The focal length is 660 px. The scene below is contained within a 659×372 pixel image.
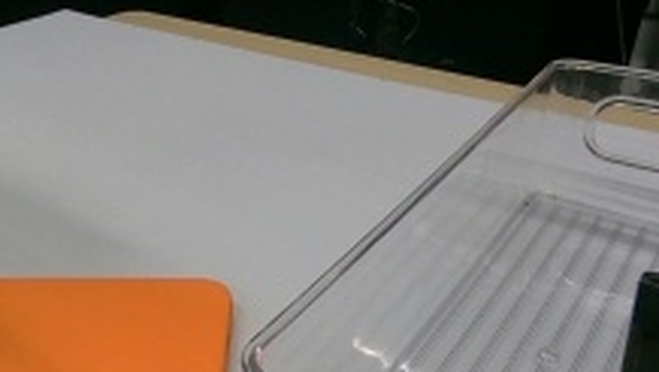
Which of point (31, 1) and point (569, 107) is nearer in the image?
point (569, 107)

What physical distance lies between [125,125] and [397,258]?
0.289m

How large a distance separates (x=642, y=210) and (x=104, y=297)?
0.262 m

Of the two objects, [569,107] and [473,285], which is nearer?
[473,285]

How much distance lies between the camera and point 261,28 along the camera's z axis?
1768 millimetres

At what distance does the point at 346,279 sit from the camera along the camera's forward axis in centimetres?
18.9

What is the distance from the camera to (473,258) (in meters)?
0.309

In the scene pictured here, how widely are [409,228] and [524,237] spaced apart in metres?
0.132

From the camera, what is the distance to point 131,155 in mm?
409

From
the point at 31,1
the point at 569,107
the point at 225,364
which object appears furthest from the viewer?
the point at 31,1

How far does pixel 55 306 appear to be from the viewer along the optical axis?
0.850 ft

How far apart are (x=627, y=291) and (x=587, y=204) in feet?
0.229

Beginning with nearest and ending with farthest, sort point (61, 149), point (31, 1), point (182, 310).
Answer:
point (182, 310), point (61, 149), point (31, 1)

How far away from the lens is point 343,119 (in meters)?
0.462

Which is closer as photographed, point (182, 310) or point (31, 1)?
point (182, 310)

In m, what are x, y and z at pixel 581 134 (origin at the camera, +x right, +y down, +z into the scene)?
(0.122, -0.024, 0.346)

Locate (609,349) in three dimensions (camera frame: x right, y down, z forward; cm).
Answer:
(10.7, 6.4, 26.6)

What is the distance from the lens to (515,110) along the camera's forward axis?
292 millimetres

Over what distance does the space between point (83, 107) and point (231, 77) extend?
12.0 cm

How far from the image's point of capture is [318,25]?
177.3 cm

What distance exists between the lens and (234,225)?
0.341 meters

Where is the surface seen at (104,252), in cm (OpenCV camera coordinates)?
(-11.3, 3.3, 31.5)

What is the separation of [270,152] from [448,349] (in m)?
0.196
